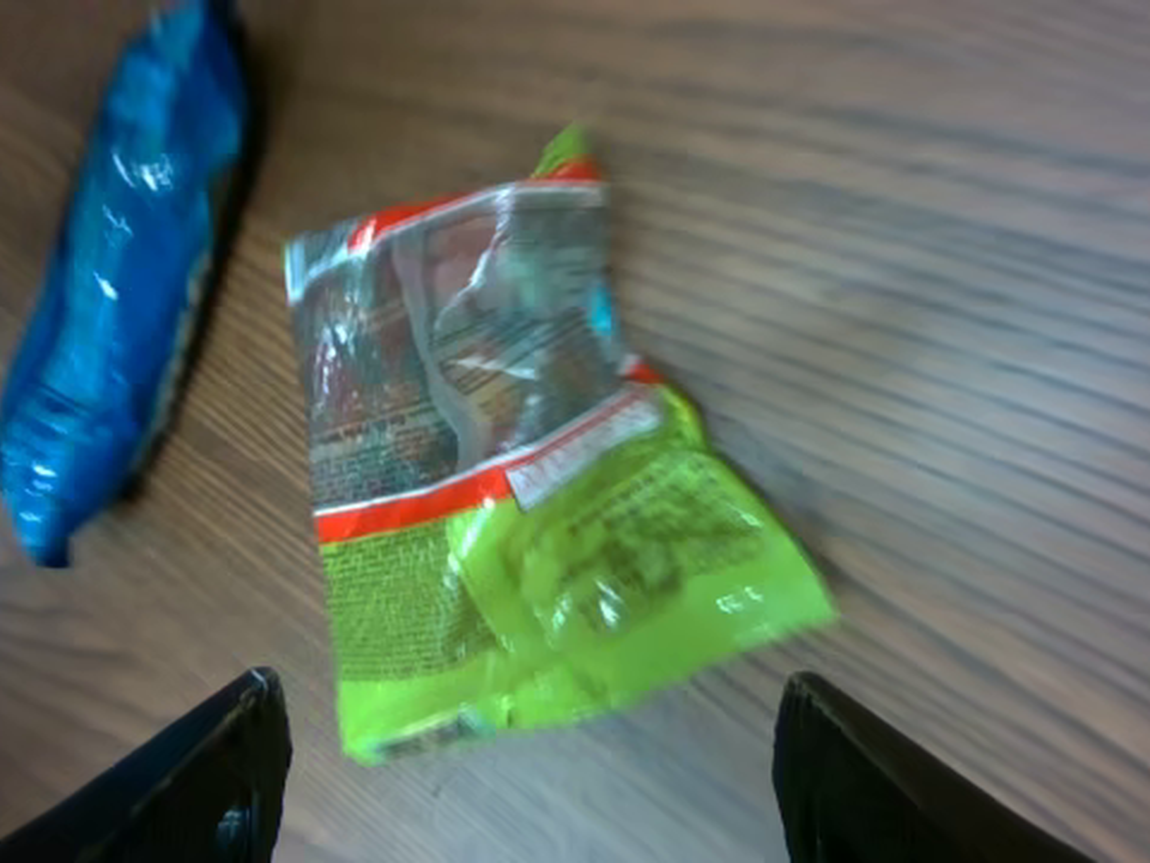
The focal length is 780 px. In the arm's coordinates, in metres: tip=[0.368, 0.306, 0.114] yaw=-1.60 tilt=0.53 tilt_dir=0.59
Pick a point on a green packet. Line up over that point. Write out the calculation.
Green packet: pixel (564, 562)
Going straight down, the gripper lands at: (666, 566)
Offset right in the picture ≈ -0.024 m
Offset up in the picture ≈ 0.000 m
Picture right, in the arm's axes = (cos(yaw), sin(yaw)) = (cos(-1.60), sin(-1.60)) = (-0.029, -1.000)
Picture up, in the arm's axes = (-sin(yaw), cos(yaw)) = (1.000, -0.029)
Move = offset right * picture right + offset up * picture up = -0.024 * (-0.029, -1.000) + 0.000 * (1.000, -0.029) = (0.001, 0.024) m
Target = tip + move = (0.368, 0.306) + (0.001, 0.024) = (0.369, 0.330) m
Length of the move = sqrt(0.001^2 + 0.024^2) = 0.024 m
Lined up already (within 0.02 m)? 0.024 >= 0.02, so no
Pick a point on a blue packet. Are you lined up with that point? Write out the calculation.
Blue packet: pixel (89, 391)
Going straight down, the gripper lands at: (666, 566)
Offset right in the picture ≈ -0.179 m
Offset up in the picture ≈ 0.045 m
Picture right, in the arm's axes = (cos(yaw), sin(yaw)) = (cos(-1.60), sin(-1.60)) = (-0.029, -1.000)
Picture up, in the arm's axes = (-sin(yaw), cos(yaw)) = (1.000, -0.029)
Move = offset right * picture right + offset up * picture up = -0.179 * (-0.029, -1.000) + 0.045 * (1.000, -0.029) = (0.050, 0.178) m
Target = tip + move = (0.368, 0.306) + (0.050, 0.178) = (0.418, 0.484) m
Length of the move = sqrt(0.050^2 + 0.178^2) = 0.185 m
Lined up (within 0.02 m)? 0.185 >= 0.02, so no
